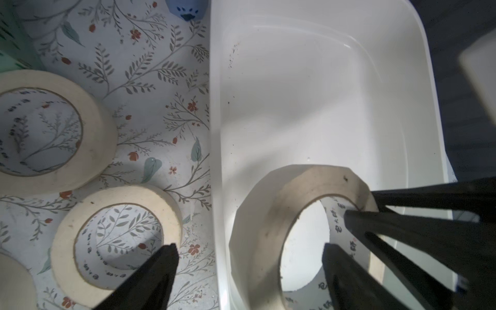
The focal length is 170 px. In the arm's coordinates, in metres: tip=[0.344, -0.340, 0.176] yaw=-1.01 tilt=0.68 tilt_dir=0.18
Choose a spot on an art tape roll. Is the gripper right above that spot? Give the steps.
Art tape roll: pixel (55, 124)
Spot straight below the gripper: (214, 211)
Gap right in the image ≈ -0.185 m
Gap up in the image ≈ 0.098 m
Image right, in the arm's axes = (cos(yaw), sin(yaw)) = (cos(-1.01), sin(-1.01)) = (0.532, -0.847)
Image up, in the arm's axes = (-sin(yaw), cos(yaw)) = (0.847, 0.532)
Move = gap right · image right + gap up · image up = -0.185 · (0.532, -0.847) + 0.098 · (0.847, 0.532) = (-0.015, 0.209) m
Goal = tip + move = (0.344, -0.340) + (-0.015, 0.209) = (0.329, -0.131) m
Length of the move = √((-0.015)² + 0.209²) = 0.210 m
Lined up (within 0.02 m)? 0.210 ≥ 0.02, so no
